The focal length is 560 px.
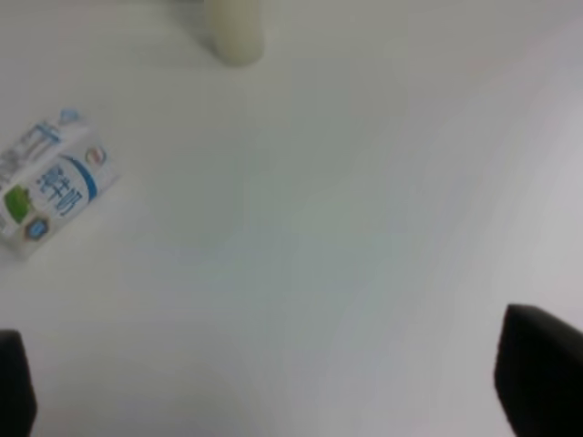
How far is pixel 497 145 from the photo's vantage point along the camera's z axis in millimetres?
467

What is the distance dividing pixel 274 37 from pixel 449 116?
0.198 metres

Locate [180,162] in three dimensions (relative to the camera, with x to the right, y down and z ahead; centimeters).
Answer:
(-10.1, -5.9, 48.6)

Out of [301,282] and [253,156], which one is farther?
[253,156]

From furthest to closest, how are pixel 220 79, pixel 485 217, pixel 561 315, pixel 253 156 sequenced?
pixel 220 79 → pixel 253 156 → pixel 485 217 → pixel 561 315

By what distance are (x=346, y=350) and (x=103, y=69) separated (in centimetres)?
37.8

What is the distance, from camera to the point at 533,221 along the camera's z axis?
42.4cm

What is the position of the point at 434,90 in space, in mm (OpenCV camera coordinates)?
(125, -126, 508)

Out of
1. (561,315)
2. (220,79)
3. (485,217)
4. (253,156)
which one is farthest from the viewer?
(220,79)

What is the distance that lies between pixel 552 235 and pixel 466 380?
0.134 metres

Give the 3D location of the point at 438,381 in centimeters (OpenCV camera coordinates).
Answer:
(9.1, 9.8, 36.4)

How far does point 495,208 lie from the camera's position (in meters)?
0.433

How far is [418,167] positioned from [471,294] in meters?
0.119

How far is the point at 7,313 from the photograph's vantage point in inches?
16.43

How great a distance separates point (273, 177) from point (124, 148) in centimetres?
14.1

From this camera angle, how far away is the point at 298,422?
0.356m

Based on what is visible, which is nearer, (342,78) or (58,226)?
(58,226)

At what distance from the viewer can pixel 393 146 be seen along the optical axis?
47.6 cm

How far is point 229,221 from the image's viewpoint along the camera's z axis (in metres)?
0.447

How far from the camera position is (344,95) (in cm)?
51.4

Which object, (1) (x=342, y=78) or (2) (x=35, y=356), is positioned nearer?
(2) (x=35, y=356)

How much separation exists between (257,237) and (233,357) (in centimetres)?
9.8

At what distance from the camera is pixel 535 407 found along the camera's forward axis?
0.105 meters
